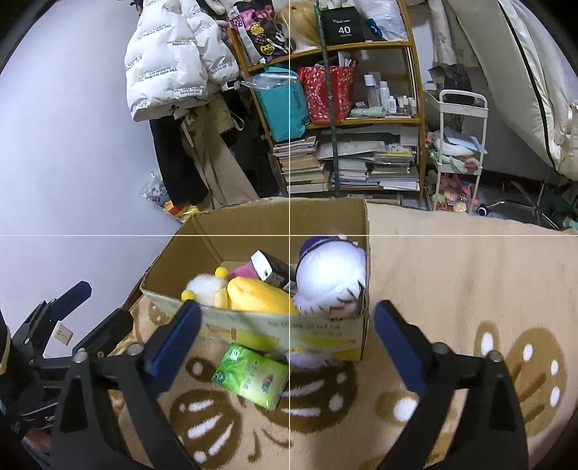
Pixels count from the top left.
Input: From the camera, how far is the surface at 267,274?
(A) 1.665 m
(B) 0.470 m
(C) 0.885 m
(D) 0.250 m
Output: (D) 0.250 m
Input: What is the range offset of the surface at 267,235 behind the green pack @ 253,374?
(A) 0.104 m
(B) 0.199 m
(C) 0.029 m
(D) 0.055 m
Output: (A) 0.104 m
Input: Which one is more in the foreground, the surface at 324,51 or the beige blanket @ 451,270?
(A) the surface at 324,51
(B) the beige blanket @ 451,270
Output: (B) the beige blanket @ 451,270
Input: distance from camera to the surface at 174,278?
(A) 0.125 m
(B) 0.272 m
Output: (B) 0.272 m
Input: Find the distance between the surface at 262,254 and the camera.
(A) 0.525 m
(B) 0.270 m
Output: (B) 0.270 m
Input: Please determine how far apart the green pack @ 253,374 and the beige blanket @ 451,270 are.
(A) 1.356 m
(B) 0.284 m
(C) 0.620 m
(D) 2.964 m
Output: (B) 0.284 m
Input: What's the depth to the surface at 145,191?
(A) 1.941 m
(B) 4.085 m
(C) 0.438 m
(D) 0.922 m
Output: (D) 0.922 m
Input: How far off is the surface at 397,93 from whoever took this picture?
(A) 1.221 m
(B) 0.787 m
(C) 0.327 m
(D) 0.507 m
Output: (B) 0.787 m
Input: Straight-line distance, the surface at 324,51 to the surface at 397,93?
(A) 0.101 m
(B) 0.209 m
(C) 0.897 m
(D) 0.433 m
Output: (D) 0.433 m
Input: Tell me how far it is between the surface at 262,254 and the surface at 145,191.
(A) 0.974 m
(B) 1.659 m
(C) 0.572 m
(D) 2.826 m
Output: (A) 0.974 m
